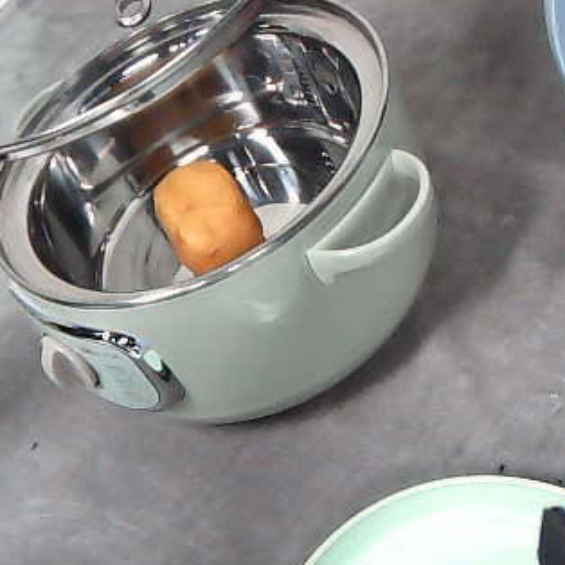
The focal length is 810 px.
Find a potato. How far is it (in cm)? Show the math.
Location: (211, 215)
Opposite edges: (167, 235), (242, 192)
Size in pixels = sqrt((242 - 167)^2 + (235 - 192)^2) = 86 px
Actual size ≈ 5.0 cm
Distance = focal length * actual size / size in pixels = 810 * 5.0 / 86 = 47.1 cm
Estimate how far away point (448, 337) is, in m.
0.470
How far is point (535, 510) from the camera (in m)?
0.378
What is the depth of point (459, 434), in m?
0.433
